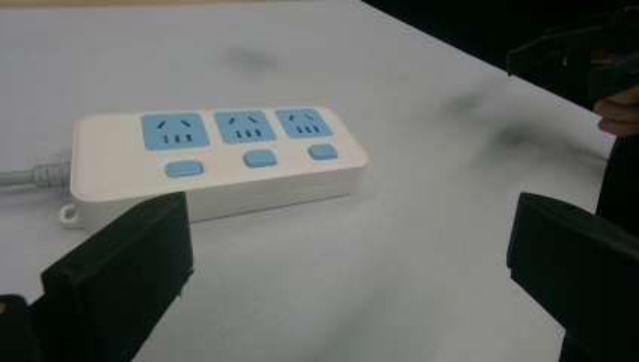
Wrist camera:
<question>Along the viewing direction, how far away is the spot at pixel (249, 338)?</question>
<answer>The depth of the spot at pixel (249, 338) is 14.8cm.</answer>
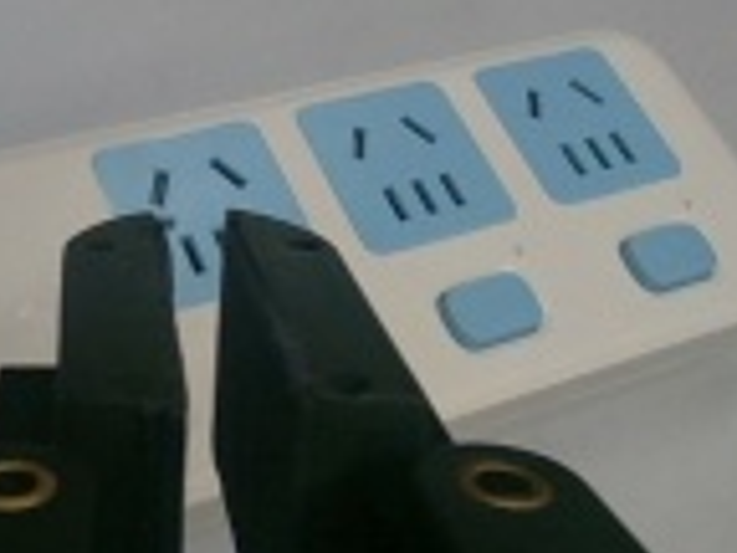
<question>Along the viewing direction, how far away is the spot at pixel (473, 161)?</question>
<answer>The depth of the spot at pixel (473, 161) is 22.6cm.</answer>
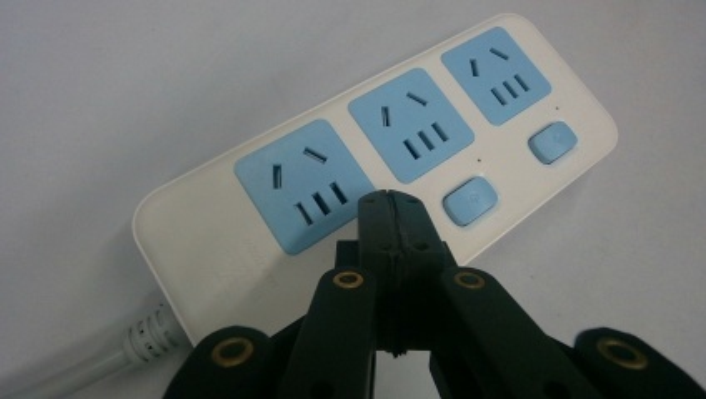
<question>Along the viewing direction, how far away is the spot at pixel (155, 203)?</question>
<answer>The depth of the spot at pixel (155, 203) is 10.5cm.</answer>
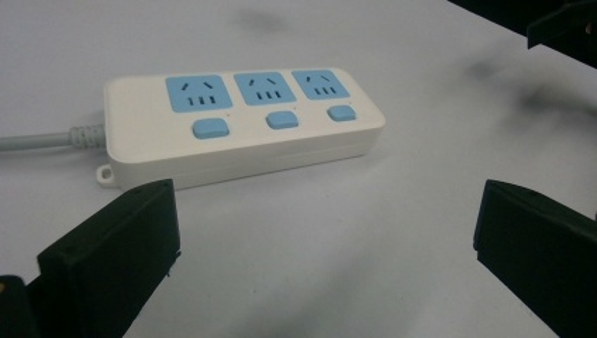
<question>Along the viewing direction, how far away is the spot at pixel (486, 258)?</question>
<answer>The depth of the spot at pixel (486, 258) is 8.3cm.</answer>
